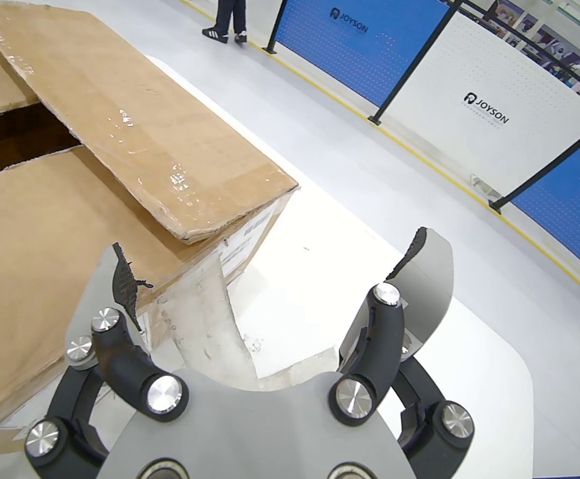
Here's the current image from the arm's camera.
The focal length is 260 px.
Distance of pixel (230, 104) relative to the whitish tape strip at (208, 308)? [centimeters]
184.2 cm
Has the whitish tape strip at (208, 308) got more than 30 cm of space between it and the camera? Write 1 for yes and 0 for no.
0
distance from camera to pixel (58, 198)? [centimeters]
12.6 cm
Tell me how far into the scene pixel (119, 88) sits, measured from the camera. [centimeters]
17.7 cm
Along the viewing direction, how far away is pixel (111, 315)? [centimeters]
7.7 cm
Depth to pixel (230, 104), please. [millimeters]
1684 mm
